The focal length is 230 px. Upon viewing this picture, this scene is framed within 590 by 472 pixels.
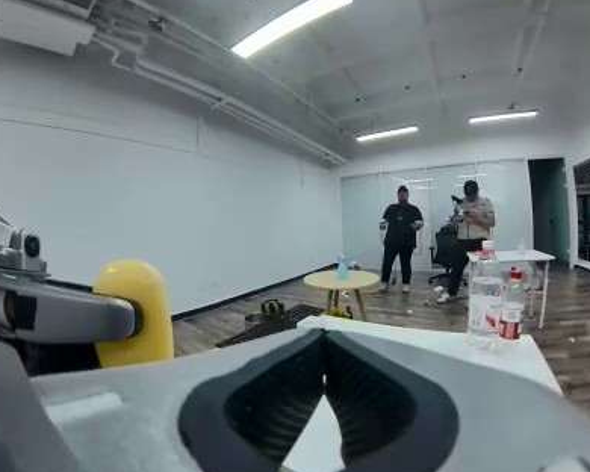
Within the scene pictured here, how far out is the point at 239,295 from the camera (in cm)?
339.3

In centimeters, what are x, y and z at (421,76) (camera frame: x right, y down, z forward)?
(217.1, -282.8, 308.8)

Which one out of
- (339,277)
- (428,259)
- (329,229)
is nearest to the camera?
(339,277)

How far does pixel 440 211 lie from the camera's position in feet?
13.891

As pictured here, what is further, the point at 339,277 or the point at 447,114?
the point at 447,114

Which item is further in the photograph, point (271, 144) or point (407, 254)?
point (271, 144)

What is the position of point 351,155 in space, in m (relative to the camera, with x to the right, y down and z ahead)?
(1.427, -2.073, 5.459)

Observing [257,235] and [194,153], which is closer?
[194,153]

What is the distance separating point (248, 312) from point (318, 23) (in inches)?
150.86

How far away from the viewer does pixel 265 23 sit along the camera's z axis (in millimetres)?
1432

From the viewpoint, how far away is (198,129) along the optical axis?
2.854 metres

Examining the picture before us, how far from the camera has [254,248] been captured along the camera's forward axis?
11.954 ft

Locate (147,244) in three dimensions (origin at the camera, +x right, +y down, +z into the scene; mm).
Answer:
(-1679, 112, 2423)

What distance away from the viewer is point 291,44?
2.618m

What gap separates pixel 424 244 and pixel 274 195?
10.855ft

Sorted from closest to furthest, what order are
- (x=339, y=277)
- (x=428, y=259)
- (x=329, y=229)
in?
(x=339, y=277) → (x=428, y=259) → (x=329, y=229)

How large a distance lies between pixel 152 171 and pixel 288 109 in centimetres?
267.2

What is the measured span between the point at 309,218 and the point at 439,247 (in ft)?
8.692

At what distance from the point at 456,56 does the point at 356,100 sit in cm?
213.8

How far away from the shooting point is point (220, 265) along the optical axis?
3.157 metres

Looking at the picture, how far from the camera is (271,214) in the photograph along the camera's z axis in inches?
155.09

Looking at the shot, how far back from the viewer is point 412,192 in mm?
4598

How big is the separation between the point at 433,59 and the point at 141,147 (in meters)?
4.336
